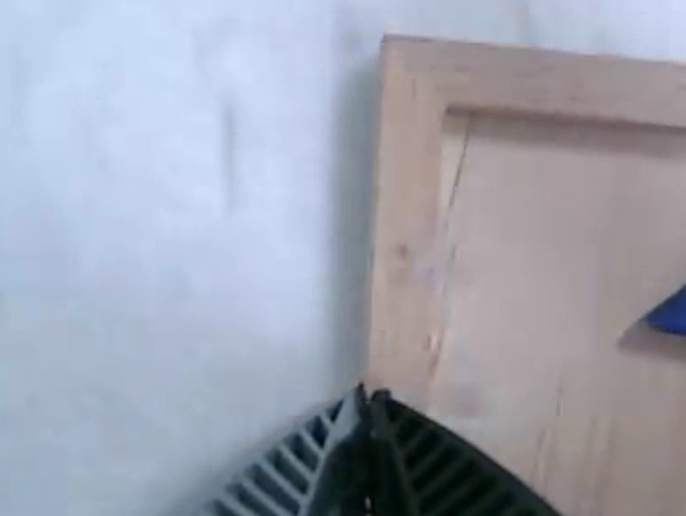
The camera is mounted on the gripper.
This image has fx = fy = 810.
how far away is pixel (142, 257) from the camera in this shot
In centimeters, please. Leave out the unit. 12.8
What's the range from the camera to pixel (586, 190) in centimeters? Leave out the unit. 12.7
How far into the scene is pixel (305, 391), counting from the camera in centimeters? Leave out the unit. 13.0
Let me check the distance from pixel (224, 326) to pixel (373, 47). In centimeters, please. Leave out the unit. 4.9
What is the depth value of pixel (169, 126) in centimeters? Leave out the unit. 12.6
Looking at this photo, what's the depth of pixel (368, 477) in centimeters? Leave out the unit. 11.8
How far does the camera sit from pixel (224, 326) in centimeters? Leave out the unit. 12.9
